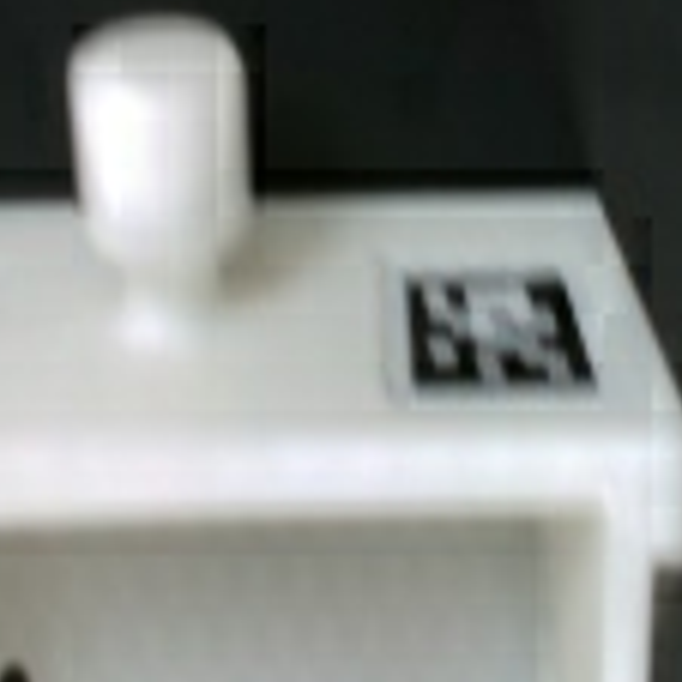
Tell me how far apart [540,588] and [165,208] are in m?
0.07

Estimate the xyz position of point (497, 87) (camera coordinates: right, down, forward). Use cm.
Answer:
(2.2, -2.0, 13.2)

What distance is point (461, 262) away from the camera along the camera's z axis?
0.12 metres

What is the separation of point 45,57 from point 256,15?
3.0 centimetres

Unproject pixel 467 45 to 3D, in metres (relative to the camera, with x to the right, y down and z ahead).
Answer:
(0.018, -0.023, 0.130)

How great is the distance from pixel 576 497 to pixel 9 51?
3.34 inches

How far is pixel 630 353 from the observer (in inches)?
4.18

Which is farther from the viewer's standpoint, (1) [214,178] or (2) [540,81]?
(2) [540,81]

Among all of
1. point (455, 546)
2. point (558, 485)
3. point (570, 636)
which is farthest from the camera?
point (455, 546)

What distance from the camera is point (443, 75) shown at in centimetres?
13.2

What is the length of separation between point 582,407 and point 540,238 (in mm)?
29

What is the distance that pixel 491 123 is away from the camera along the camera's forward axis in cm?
13.3

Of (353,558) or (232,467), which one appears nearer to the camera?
(232,467)

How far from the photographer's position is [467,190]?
136 mm

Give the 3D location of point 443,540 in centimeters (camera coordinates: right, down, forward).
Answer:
(1.6, 1.7, 14.6)

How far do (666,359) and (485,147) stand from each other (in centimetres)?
3.3

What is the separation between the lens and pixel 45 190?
0.14 metres

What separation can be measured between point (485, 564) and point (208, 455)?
6.2 centimetres

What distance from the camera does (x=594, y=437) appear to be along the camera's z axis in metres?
0.10

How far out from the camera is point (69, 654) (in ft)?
0.50

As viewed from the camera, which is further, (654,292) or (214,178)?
(654,292)

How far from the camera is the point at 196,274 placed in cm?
10.9

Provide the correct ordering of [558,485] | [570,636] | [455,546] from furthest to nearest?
[455,546], [570,636], [558,485]
